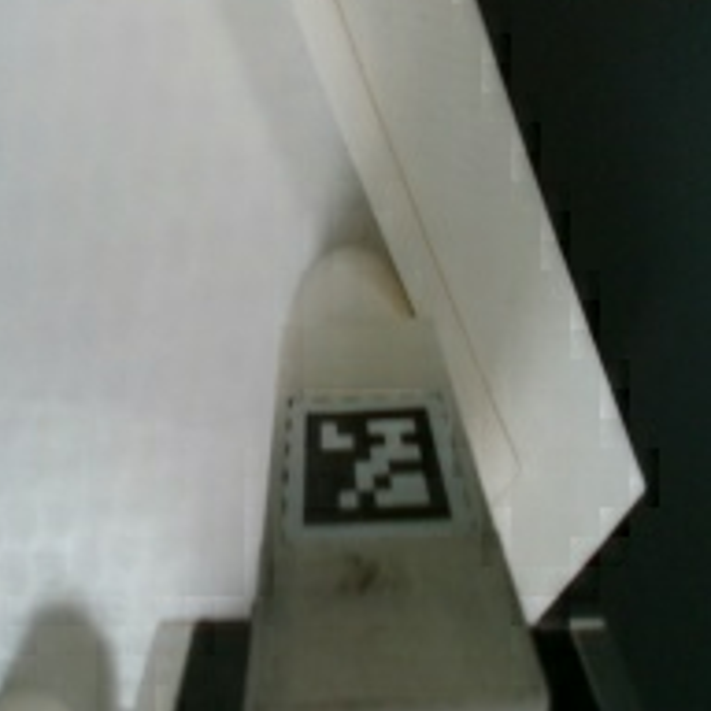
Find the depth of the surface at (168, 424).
roughly 14.7 centimeters
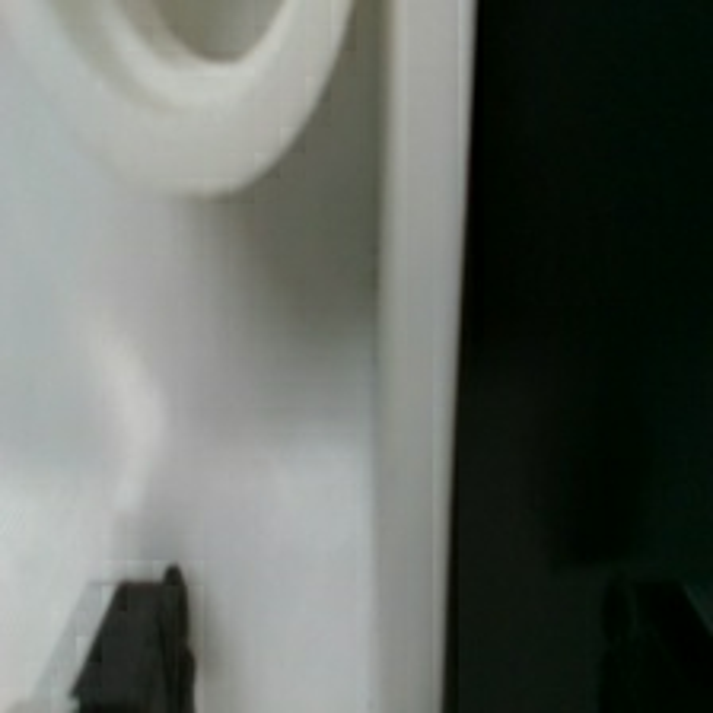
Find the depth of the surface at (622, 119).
roughly 7.6 centimeters
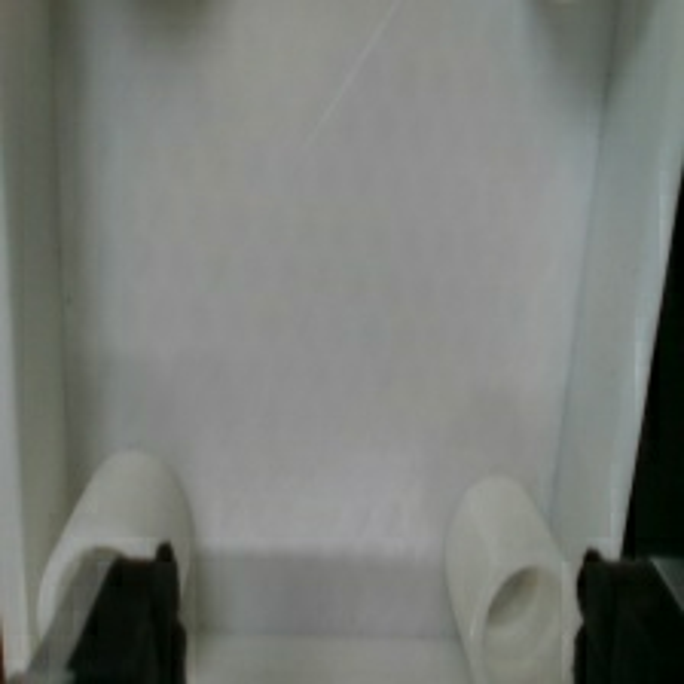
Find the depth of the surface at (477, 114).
roughly 13.7 centimeters
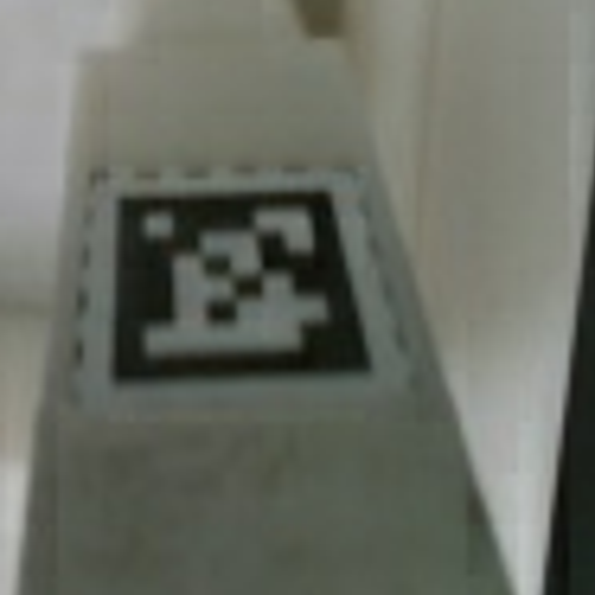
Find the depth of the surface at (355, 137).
roughly 9.9 centimeters
